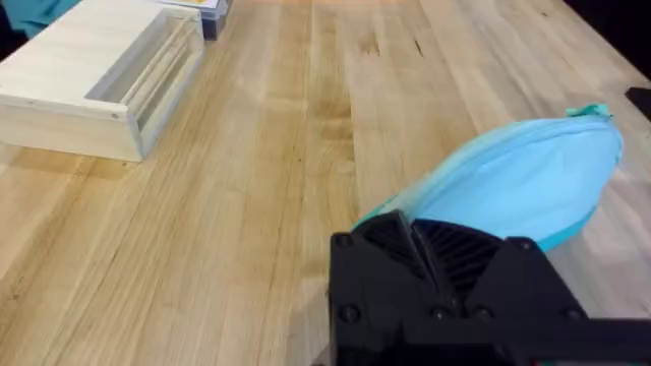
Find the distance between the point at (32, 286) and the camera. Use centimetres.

22.8

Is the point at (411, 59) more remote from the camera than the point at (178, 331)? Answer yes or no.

yes

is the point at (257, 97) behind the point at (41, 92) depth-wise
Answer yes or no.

yes

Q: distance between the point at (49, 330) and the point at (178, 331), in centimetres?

7.1

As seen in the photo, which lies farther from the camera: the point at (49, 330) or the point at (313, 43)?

point at (313, 43)

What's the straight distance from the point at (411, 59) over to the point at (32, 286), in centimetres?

45.3

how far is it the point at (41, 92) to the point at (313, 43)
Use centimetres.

31.0

